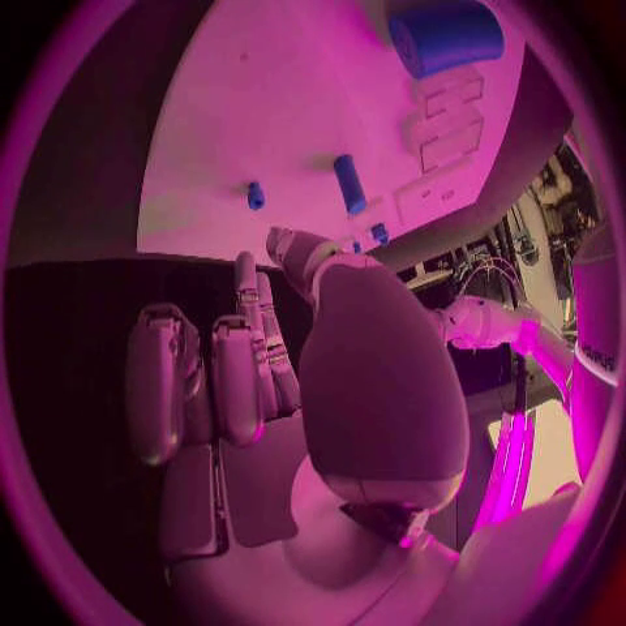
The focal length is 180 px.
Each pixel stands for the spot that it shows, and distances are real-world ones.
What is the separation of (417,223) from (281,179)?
0.908 ft

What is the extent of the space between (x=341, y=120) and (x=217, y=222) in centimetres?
13.4

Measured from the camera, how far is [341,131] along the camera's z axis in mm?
101

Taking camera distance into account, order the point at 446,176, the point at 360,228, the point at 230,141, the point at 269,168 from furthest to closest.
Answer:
the point at 360,228 → the point at 446,176 → the point at 269,168 → the point at 230,141

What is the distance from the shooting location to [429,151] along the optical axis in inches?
4.20

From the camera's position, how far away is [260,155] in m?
0.104

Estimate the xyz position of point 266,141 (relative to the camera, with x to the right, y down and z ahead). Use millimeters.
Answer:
(-28, -91, 96)

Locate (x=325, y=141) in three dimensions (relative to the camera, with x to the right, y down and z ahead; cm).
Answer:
(1.2, -10.0, 10.7)

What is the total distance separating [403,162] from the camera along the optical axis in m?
0.141

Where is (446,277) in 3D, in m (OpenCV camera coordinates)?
(1.323, -0.265, 1.381)

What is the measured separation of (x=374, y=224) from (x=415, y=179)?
89mm

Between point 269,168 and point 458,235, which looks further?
point 458,235

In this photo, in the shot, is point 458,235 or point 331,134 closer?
point 331,134

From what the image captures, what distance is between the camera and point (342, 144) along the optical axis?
112 millimetres

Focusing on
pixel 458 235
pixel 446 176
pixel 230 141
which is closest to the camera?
pixel 230 141

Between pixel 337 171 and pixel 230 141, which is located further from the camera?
pixel 337 171

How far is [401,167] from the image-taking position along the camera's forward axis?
0.485ft

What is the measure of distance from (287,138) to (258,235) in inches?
4.72

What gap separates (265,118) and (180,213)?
0.330 ft

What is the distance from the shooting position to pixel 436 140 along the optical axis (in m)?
0.096

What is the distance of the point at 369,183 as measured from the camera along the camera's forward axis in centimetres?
16.6

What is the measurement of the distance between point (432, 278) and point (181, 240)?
1.881m

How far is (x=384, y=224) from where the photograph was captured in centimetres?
24.6
